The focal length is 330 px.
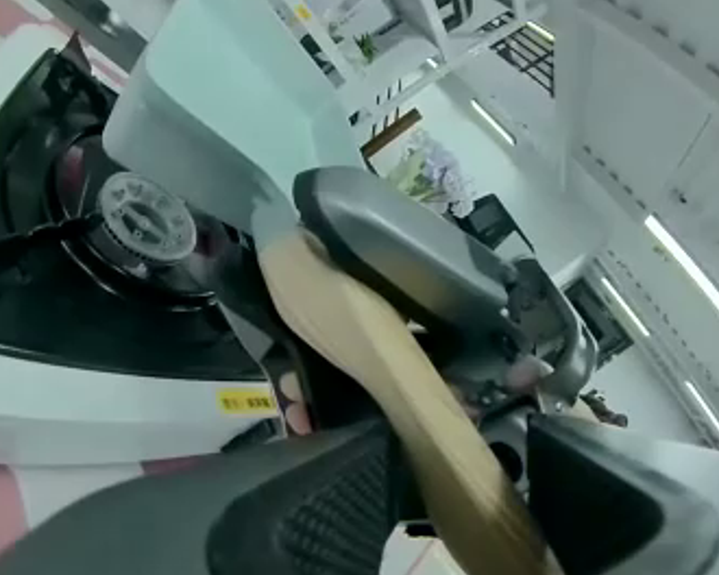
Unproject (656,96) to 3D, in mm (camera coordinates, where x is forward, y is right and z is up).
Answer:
(1538, 2108, 1451)

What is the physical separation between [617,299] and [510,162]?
102.47 inches

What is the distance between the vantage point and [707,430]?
2.817 m

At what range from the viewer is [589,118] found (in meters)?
2.587

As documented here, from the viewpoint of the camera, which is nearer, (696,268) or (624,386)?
(696,268)

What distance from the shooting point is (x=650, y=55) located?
1.215 meters

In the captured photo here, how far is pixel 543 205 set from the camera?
157.27 inches

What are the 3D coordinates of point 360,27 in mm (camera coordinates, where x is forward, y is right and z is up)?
(3165, -169, 2895)

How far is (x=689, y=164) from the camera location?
63.06 inches

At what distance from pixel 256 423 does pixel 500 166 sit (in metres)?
4.943

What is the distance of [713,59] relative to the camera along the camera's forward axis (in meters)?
0.906

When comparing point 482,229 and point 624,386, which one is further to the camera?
point 624,386

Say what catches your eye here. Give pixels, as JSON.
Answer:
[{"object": "stove", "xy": [9, 356]}]

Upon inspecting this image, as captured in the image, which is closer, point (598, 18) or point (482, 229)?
point (482, 229)

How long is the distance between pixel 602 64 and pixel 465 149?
271.2 centimetres

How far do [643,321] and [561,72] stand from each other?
3541mm

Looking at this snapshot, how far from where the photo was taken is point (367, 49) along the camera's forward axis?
1370 mm

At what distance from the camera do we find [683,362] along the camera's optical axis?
3016 millimetres
